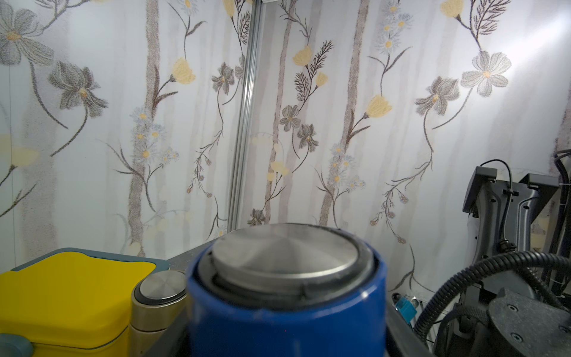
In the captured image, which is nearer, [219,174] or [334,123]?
[334,123]

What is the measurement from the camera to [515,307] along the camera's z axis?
163mm

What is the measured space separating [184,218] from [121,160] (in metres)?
0.277

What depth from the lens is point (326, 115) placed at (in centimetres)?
76.8

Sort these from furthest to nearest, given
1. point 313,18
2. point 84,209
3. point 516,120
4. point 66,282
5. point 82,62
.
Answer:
point 313,18, point 516,120, point 84,209, point 82,62, point 66,282

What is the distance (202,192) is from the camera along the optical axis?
780 millimetres

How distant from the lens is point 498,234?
0.876 feet

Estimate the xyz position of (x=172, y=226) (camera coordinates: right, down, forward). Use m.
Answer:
(-0.407, 0.164, 0.687)

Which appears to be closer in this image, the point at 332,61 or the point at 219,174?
the point at 332,61

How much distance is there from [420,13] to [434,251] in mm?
727

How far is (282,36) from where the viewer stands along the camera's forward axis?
82.2 centimetres

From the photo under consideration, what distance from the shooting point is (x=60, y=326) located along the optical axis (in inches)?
9.53

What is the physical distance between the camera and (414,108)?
0.660 m

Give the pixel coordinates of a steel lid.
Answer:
[284, 257]

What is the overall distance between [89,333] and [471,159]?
0.912 metres

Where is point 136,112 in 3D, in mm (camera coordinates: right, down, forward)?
(-420, -163, 541)

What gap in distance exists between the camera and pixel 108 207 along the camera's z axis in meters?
0.514

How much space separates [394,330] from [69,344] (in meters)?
0.382
